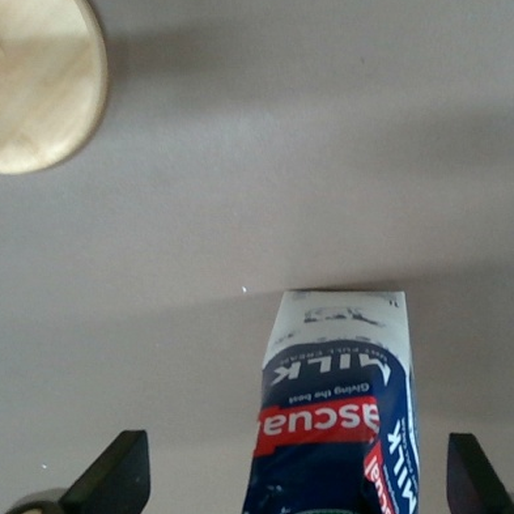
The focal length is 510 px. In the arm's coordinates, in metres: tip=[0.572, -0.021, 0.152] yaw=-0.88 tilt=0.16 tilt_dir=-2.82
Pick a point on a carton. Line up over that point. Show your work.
Carton: at (332, 410)
Spot straight below the gripper: (297, 462)
Error right in the picture: about 0.012 m
Error up in the picture: about 0.019 m
Picture right, in the arm's axes = (cos(yaw), sin(yaw)) = (cos(-0.88), sin(-0.88)) = (0.637, -0.771)
Picture up, in the arm's axes = (-sin(yaw), cos(yaw)) = (0.771, 0.637)
Move = error right * picture right + error up * picture up = 0.012 * (0.637, -0.771) + 0.019 * (0.771, 0.637) = (0.022, 0.003) m
New position = tip + move = (0.572, -0.021) + (0.022, 0.003) = (0.594, -0.018) m
Distance to move = sqrt(0.022^2 + 0.003^2) = 0.022 m
Lined up to begin with (within 0.02 m)? 0.022 >= 0.02, so no
